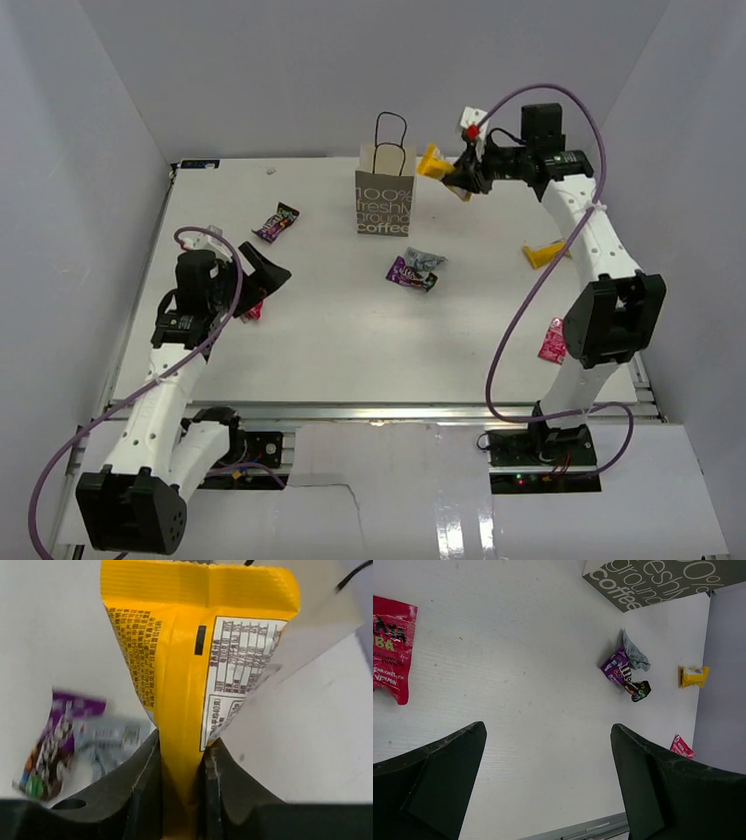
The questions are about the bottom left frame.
the purple packet near <54, 743> vs point <226, 587> depth delta: 261 mm.
closer to viewer point <332, 701> vs the yellow packet near <184, 656>: The yellow packet near <184, 656>.
lens-to-point <262, 741> distance: 441 mm.
closer: point <217, 754> or point <122, 701>: Point <217, 754>.
spatial distance the purple packet near <54, 743> to the yellow packet near <184, 656>: 298 mm.
viewer distance to point <130, 811>: 81 mm.
point <90, 764> observed depth: 380 mm.
